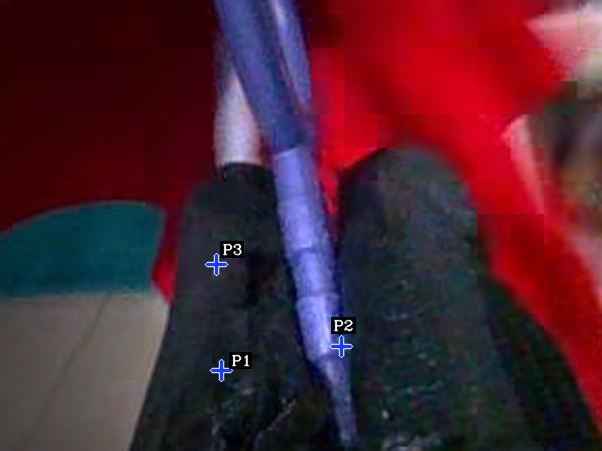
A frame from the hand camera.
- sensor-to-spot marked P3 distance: 3 inches
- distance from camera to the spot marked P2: 3 inches
